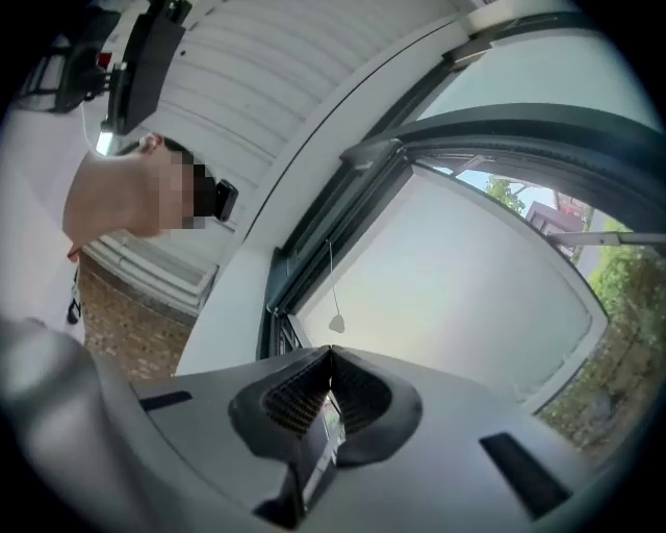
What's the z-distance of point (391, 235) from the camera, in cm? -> 50.2cm
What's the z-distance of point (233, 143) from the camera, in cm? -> 99.4cm
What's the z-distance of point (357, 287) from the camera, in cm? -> 54.2cm
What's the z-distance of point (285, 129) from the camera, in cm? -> 106.6cm
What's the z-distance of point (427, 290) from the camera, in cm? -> 40.4cm
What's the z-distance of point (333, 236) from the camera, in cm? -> 55.0cm
